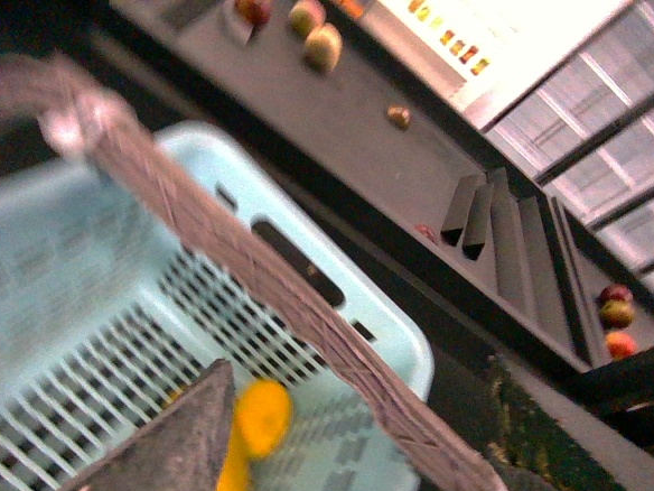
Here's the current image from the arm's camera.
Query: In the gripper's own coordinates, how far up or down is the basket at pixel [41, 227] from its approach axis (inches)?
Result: 1.0 inches down
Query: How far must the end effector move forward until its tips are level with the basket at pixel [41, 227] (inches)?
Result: about 5.4 inches
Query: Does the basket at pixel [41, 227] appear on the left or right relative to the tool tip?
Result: left
